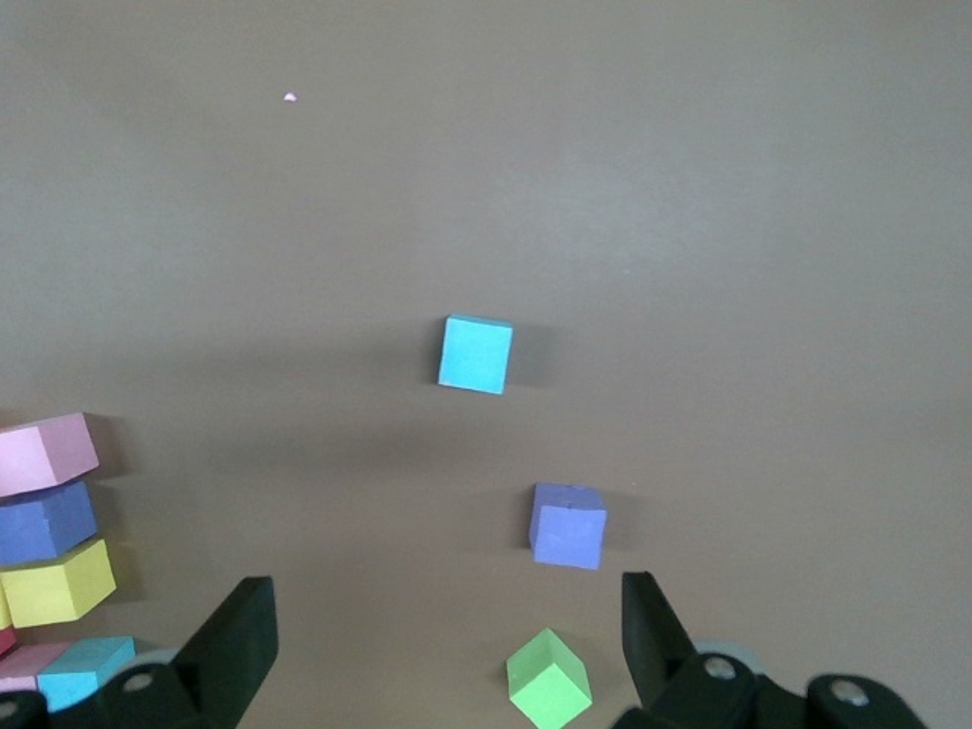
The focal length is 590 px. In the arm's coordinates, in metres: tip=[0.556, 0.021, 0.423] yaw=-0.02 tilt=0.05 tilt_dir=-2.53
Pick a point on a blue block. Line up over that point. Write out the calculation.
Blue block: pixel (477, 342)
Where the gripper would land: (491, 373)
Offset right in the picture ≈ -0.012 m
Offset up in the picture ≈ 0.027 m
Picture right, in the arm's axes = (cos(yaw), sin(yaw)) = (cos(-0.02), sin(-0.02)) = (1.000, -0.020)
Picture up, in the arm's axes = (-sin(yaw), cos(yaw)) = (0.020, 1.000)
Move = offset right × picture right + offset up × picture up = -0.012 × (1.000, -0.020) + 0.027 × (0.020, 1.000) = (-0.011, 0.027) m
Target = tip + move = (0.556, 0.021) + (-0.011, 0.027) = (0.545, 0.048) m
Length of the move = √((-0.011)² + 0.027²) = 0.029 m
Lined up to begin with (within 0.02 m)? 0.029 ≥ 0.02, so no
